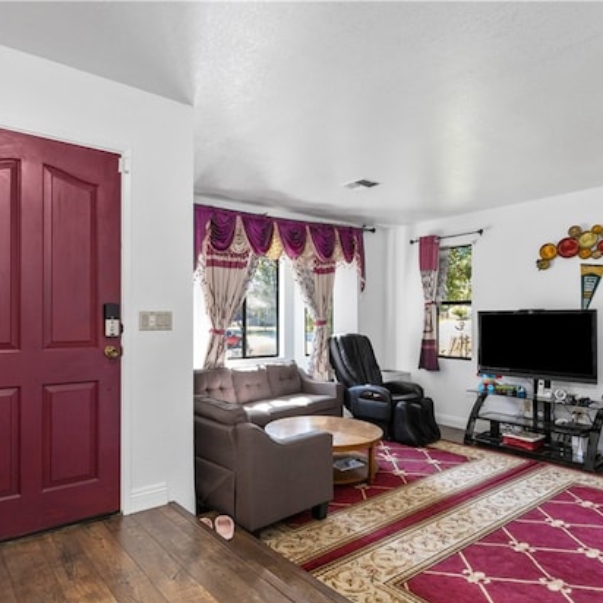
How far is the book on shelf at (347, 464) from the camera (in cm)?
407.4
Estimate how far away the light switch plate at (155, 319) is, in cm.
266.6
